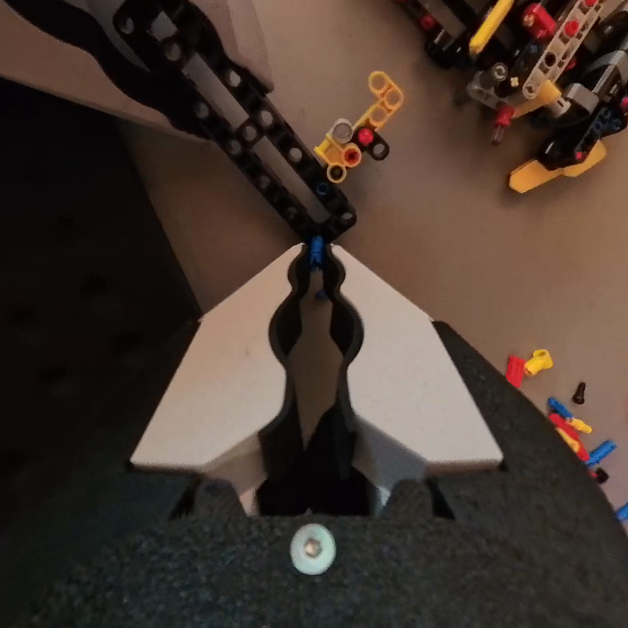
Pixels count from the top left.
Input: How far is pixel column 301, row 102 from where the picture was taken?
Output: About 15.2cm.
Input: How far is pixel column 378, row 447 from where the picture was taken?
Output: About 6.9cm.
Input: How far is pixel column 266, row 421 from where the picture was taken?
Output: About 7.2cm.
